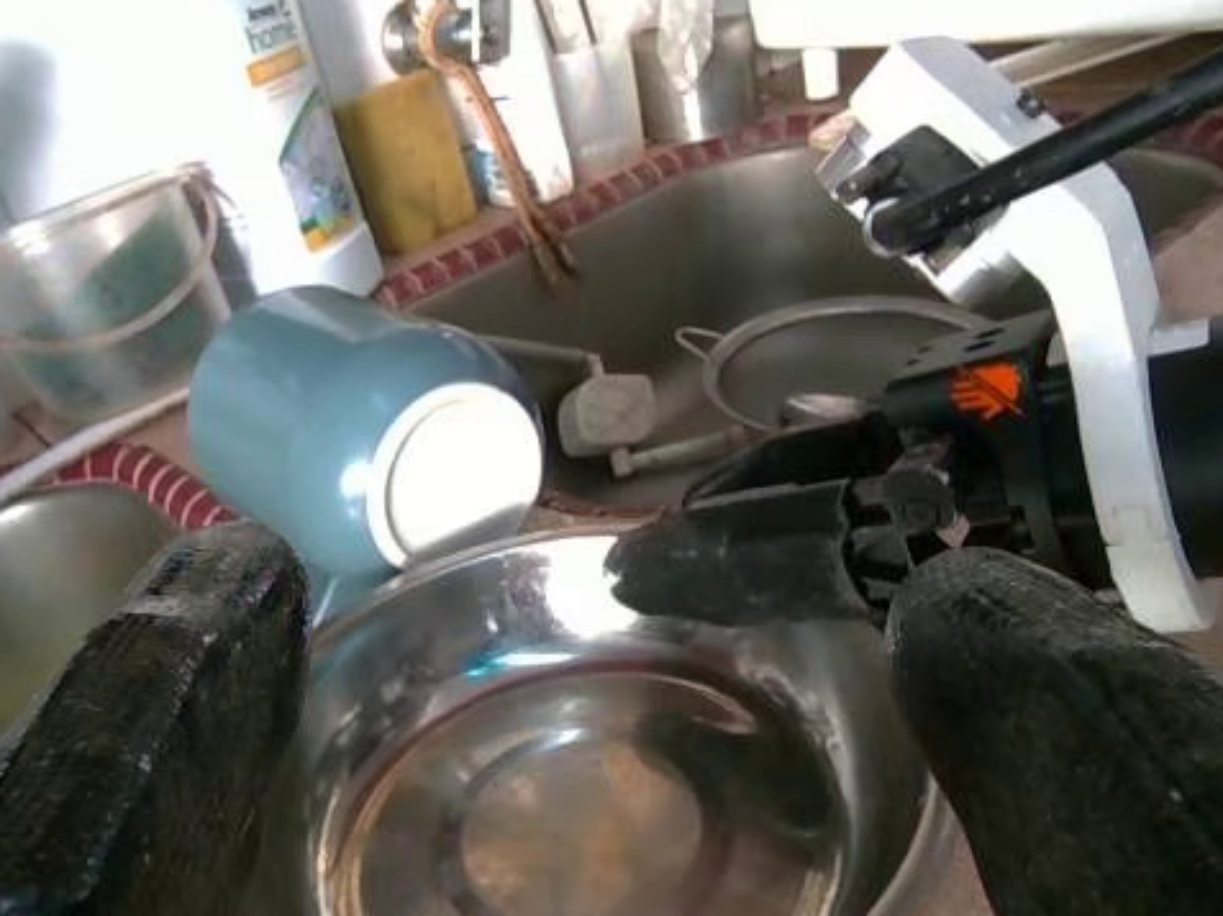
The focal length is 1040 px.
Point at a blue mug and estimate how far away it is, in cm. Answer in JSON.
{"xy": [367, 429], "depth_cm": 27.5}
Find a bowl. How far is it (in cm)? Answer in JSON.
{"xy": [588, 845], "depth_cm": 21.9}
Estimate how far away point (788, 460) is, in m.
0.237
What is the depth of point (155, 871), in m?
0.064
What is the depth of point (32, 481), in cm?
46.3
